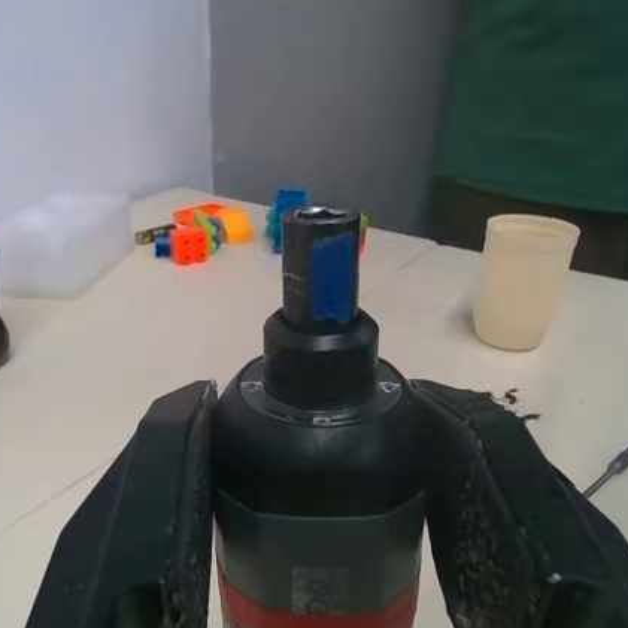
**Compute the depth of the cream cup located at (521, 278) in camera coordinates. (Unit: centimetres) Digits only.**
40.4

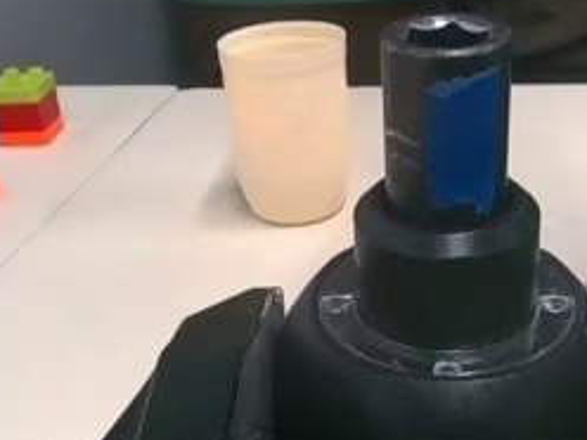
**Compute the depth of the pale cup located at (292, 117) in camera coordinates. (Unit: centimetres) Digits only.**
43.4

